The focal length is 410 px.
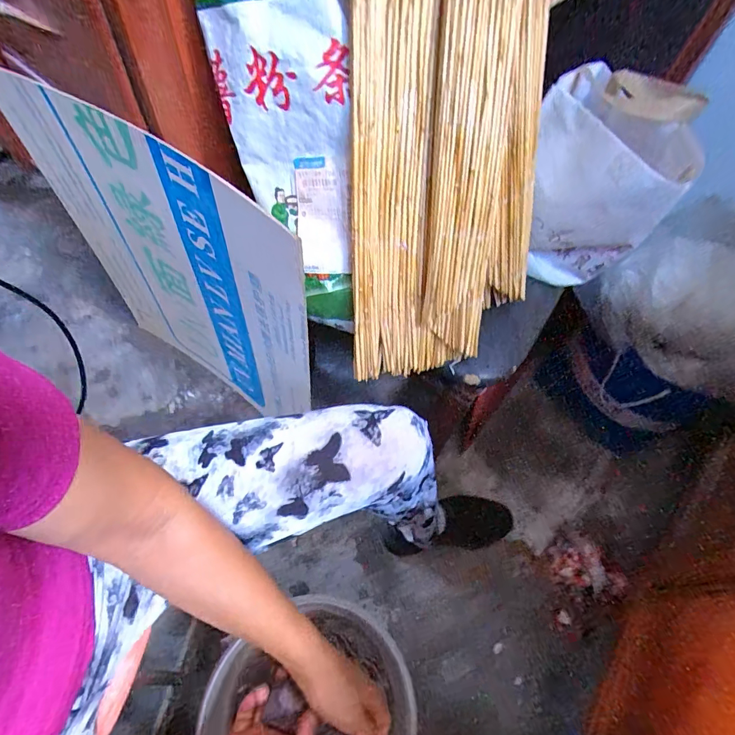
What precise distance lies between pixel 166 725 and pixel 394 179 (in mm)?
844

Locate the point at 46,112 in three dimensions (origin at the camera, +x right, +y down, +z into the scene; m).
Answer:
(-0.442, -0.351, 0.567)

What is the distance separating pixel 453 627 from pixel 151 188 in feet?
2.836

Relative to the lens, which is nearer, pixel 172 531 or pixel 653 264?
pixel 172 531

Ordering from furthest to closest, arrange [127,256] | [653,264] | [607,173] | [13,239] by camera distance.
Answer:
1. [13,239]
2. [127,256]
3. [653,264]
4. [607,173]

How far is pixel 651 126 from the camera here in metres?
0.536

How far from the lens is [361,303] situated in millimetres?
494

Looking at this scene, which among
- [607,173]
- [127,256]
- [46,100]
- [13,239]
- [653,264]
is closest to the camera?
[607,173]

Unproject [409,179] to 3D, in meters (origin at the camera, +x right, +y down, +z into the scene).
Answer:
(0.047, -0.209, 0.457)

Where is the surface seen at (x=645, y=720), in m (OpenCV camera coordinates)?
(0.419, 0.532, 0.623)

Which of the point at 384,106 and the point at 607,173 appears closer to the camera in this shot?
the point at 384,106

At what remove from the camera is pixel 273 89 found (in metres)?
0.429

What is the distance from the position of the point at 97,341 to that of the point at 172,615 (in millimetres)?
678

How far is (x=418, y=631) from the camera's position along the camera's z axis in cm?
74.1

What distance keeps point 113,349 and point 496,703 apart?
109.2 centimetres

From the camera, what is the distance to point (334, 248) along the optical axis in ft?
1.611

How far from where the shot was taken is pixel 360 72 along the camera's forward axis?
40.4 centimetres

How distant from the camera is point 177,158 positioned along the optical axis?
0.475m

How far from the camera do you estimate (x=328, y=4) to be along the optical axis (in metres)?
0.420

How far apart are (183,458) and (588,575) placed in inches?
29.70

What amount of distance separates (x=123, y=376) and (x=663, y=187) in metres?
1.087

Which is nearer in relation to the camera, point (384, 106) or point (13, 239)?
point (384, 106)

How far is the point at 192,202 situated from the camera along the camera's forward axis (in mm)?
525
